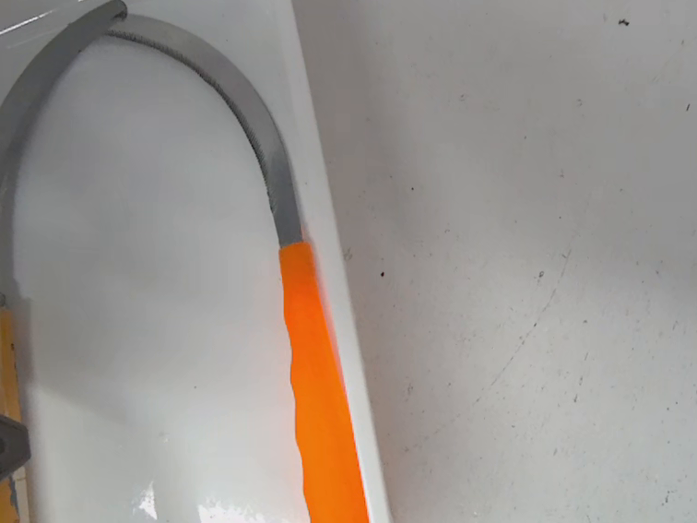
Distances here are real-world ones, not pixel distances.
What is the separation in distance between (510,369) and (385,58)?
15.1 cm

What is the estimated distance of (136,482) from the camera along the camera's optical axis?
30.3 cm

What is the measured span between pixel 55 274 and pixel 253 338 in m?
0.112

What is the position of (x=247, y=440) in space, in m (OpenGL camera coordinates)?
(-0.048, -0.082, -0.297)

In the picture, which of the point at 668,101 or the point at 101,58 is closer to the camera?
the point at 668,101

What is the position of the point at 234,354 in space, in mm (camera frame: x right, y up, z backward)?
(-55, -44, -303)

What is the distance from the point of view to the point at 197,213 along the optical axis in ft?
1.032

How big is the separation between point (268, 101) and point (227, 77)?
25 millimetres

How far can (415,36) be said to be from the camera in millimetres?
307

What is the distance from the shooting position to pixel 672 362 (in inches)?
10.69

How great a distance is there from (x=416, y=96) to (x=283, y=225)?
0.284ft

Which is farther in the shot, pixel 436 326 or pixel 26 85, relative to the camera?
pixel 26 85

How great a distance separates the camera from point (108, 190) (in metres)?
0.325

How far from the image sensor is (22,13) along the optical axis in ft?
1.127

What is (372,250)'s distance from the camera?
0.298 meters

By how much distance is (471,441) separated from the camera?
28.1 cm

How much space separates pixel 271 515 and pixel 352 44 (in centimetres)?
21.7

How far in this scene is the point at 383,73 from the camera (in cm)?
30.7

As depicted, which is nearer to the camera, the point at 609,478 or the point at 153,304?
the point at 609,478

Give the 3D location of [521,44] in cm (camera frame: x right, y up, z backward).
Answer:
(8.3, 9.5, -29.8)

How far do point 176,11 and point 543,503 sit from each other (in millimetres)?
288
